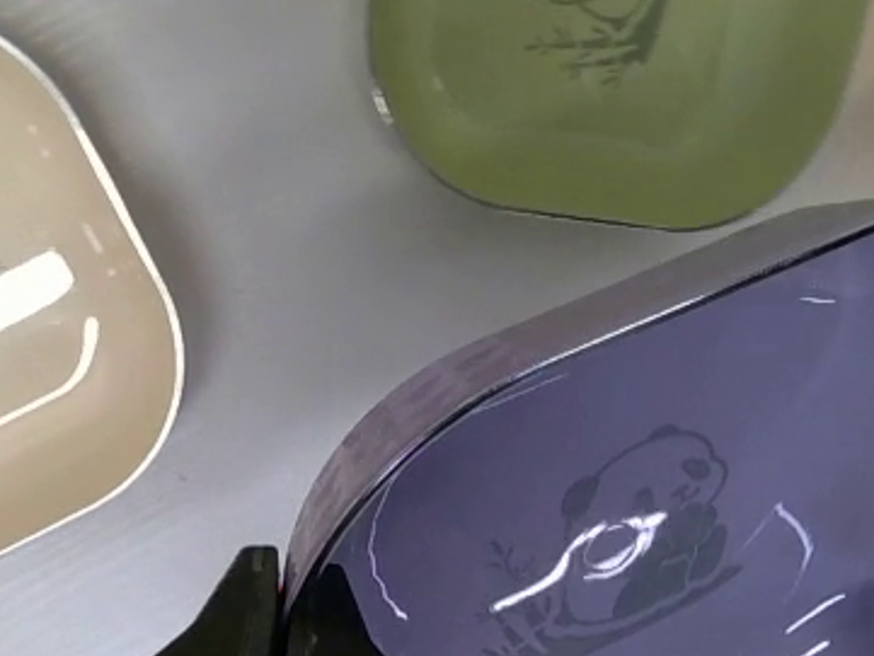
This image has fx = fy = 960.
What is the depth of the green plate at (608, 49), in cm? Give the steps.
Real span ≈ 13.8 cm
Edges: (374, 54), (853, 54)
Span in the image = 853 - 374 = 479 px
Depth = focal length × real span / span in the image = 960 × 13.8 / 479 = 27.7 cm
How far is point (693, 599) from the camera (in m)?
0.19
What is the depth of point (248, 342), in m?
0.30
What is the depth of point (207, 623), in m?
0.11
